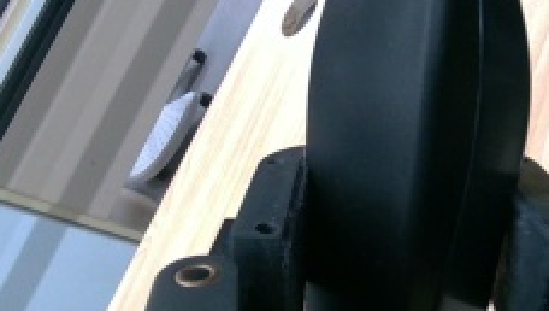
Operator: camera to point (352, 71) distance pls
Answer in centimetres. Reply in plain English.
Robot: Point (352, 71) appears at a camera distance of 8.3 cm.
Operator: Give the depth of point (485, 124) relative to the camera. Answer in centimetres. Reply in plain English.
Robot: Seen from the camera, point (485, 124) lies at a depth of 7.3 cm.
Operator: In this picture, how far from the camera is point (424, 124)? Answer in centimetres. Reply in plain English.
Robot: The depth of point (424, 124) is 7.2 cm.
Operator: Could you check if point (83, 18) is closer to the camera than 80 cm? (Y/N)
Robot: N
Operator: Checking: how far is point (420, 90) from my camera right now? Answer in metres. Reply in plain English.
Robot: Point (420, 90) lies at roughly 0.072 m from the camera.
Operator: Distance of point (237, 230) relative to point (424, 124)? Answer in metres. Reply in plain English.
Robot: The vector from point (424, 124) to point (237, 230) has a length of 0.031 m.
